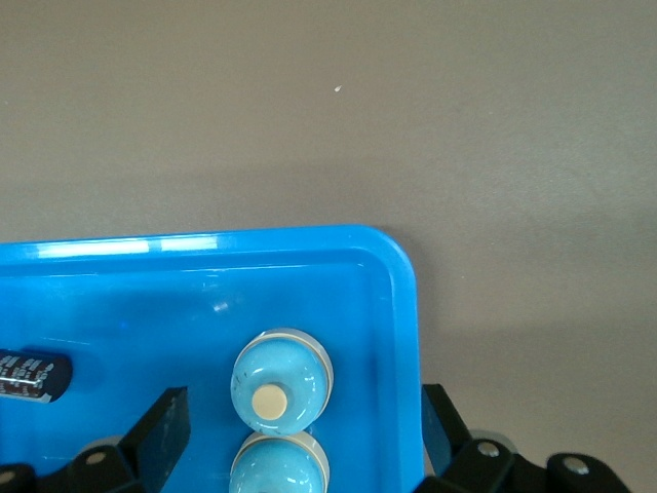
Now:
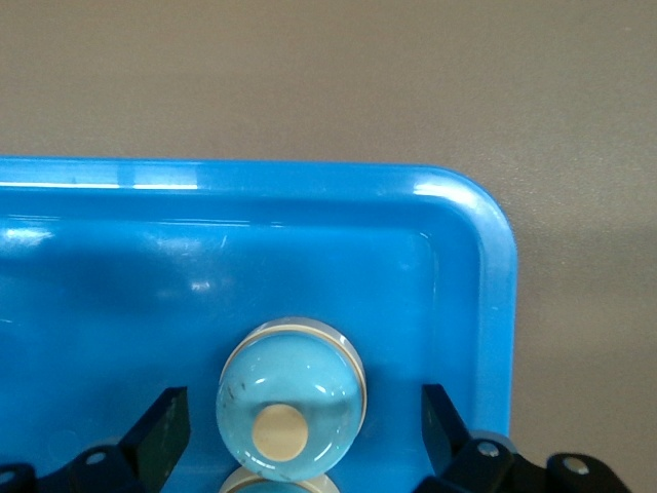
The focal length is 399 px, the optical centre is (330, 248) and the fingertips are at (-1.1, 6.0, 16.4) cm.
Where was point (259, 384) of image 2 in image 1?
[255, 373]
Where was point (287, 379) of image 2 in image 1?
[273, 368]
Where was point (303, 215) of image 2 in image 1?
[279, 260]
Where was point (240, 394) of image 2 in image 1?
[244, 380]
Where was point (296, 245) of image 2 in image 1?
[277, 279]
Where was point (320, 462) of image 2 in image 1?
[301, 420]
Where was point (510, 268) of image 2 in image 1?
[411, 287]
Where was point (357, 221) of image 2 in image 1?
[314, 260]
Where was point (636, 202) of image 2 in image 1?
[509, 231]
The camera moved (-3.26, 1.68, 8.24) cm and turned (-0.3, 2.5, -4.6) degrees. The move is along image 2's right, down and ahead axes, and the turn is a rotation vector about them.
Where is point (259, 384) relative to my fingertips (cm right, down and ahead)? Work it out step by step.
Same point in image 1: (255, 373)
Lens distortion: small
With the camera's turn undone = (255, 373) rotated by (0.3, -2.5, 4.6) degrees = (227, 365)
Disparity in x = 227 - 259 = -32 px
Pixels from centre = 227 - 330 = -103 px
Depth = (focal length * move right - pixels from centre * move ahead) / disparity = (399 * (-3.26) - (-103) * 8.24) / (-32) = (-1300.74 - (-848.72)) / (-32) = -452.02 / (-32) = 14.1 cm
Right of the camera = (x - centre x) * depth / focal length = (259 - 330) * 14.1 / 399 = -2.5 cm
Down from the camera = (y - centre y) * depth / focal length = (384 - 248) * 14.1 / 399 = 4.8 cm
Offset = (right, down, depth) - fingertips = (-2.5, 4.8, 14.1) - (-1.1, 6.0, 16.4) = (-1.4, -1.2, -2.3) cm
If I closed now, would that point be between the fingertips? maybe
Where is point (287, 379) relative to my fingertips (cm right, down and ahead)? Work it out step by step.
Same point in image 1: (273, 368)
Lens distortion: small
With the camera's turn undone = (273, 368) rotated by (0.3, -2.5, 4.6) degrees = (246, 361)
Disparity in x = 246 - 287 = -41 px
Pixels from centre = 246 - 330 = -84 px
Depth = (focal length * move right - pixels from centre * move ahead) / disparity = (399 * (-3.26) - (-84) * 8.24) / (-41) = (-1300.74 - (-692.16)) / (-41) = -608.58 / (-41) = 14.8 cm
Right of the camera = (x - centre x) * depth / focal length = (287 - 330) * 14.8 / 399 = -1.6 cm
Down from the camera = (y - centre y) * depth / focal length = (379 - 248) * 14.8 / 399 = 4.9 cm
Offset = (right, down, depth) - fingertips = (-1.6, 4.9, 14.8) - (-1.1, 6.0, 16.4) = (-0.5, -1.1, -1.6) cm
If I closed now, would that point be between the fingertips? maybe
